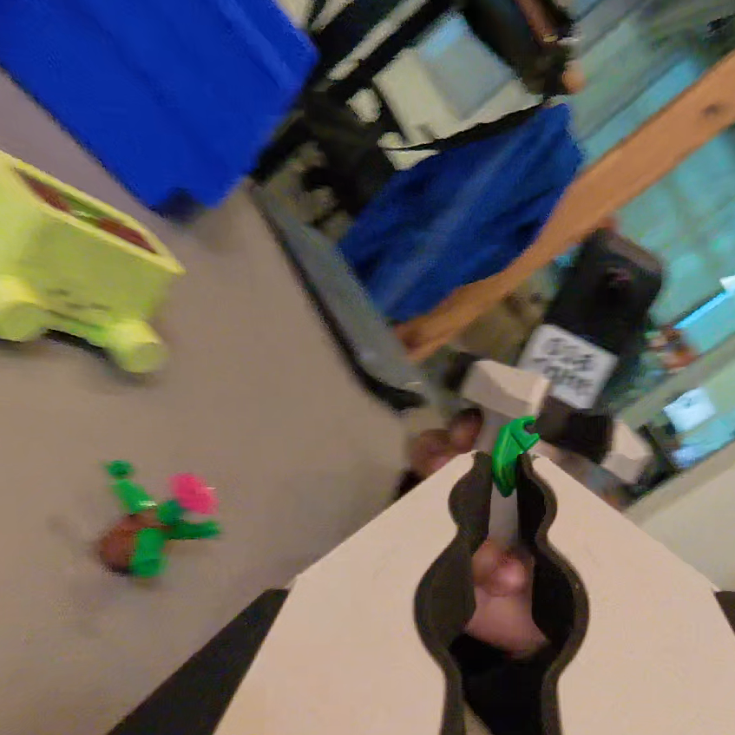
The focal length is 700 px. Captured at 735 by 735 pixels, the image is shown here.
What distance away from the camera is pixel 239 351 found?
410 mm

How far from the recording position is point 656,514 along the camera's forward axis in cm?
291.0

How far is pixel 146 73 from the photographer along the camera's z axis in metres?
0.41

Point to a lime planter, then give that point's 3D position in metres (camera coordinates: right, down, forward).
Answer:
(37, 253), at (-0.098, -0.029, 0.263)

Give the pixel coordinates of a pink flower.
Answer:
(158, 524)

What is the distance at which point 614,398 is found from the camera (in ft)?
14.27

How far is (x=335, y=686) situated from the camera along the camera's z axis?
0.08 meters

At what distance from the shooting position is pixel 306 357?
0.48 metres

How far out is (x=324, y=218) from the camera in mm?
2416
